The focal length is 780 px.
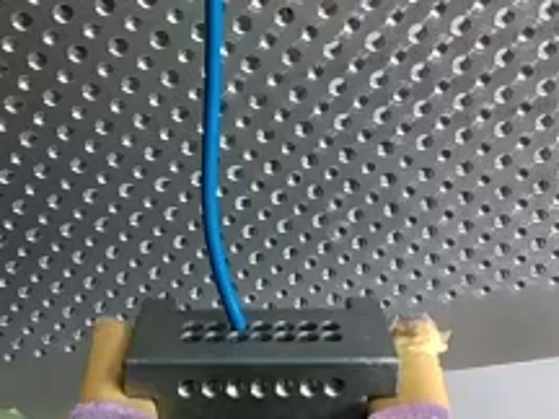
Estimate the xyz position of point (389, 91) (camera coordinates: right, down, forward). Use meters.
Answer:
(0.055, -0.058, 0.391)

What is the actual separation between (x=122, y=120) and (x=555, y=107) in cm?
21.8

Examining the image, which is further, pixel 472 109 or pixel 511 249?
pixel 511 249

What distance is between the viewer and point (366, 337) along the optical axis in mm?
119

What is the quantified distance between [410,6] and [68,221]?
214 mm

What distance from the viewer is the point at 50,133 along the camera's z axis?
398mm

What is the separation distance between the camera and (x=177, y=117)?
397mm

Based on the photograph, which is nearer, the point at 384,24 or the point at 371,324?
the point at 371,324

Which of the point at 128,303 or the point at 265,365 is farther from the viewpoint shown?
the point at 128,303

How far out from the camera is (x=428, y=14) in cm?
36.8

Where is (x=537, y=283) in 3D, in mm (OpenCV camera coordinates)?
(153, 44, 469)

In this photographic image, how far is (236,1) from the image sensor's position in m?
0.361

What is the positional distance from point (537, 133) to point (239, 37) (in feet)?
0.530

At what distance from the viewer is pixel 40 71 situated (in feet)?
1.239

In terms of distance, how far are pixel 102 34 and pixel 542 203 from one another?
25.0 centimetres

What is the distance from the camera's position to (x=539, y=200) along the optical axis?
433mm

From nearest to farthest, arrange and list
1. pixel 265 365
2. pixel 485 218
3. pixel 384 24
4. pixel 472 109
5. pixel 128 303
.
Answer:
pixel 265 365
pixel 384 24
pixel 472 109
pixel 485 218
pixel 128 303

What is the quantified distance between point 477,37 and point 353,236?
0.129m

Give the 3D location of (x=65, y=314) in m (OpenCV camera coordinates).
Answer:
(-0.131, 0.064, 0.473)

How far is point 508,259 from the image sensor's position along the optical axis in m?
0.458

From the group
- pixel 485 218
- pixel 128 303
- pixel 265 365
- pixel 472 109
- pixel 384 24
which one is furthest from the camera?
pixel 128 303

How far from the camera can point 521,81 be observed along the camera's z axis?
0.390 meters

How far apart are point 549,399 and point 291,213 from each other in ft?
0.953
